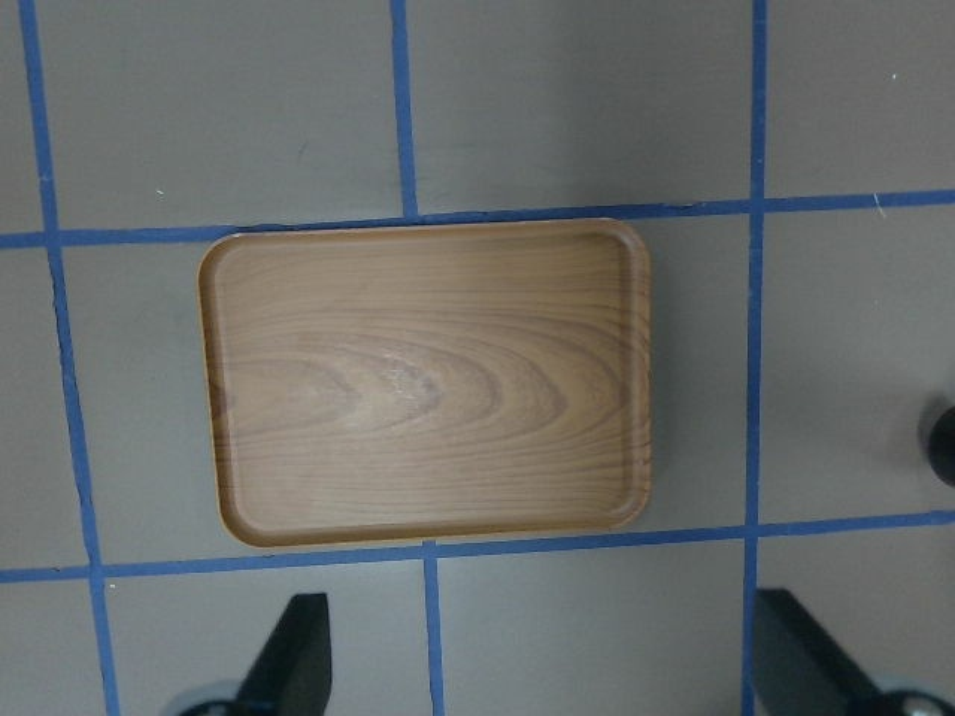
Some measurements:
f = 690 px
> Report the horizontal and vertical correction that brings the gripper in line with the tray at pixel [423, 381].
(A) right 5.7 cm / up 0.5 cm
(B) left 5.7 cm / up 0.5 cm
(B) left 5.7 cm / up 0.5 cm
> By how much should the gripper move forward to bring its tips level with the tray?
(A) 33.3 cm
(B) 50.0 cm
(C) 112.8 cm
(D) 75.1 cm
(A) 33.3 cm
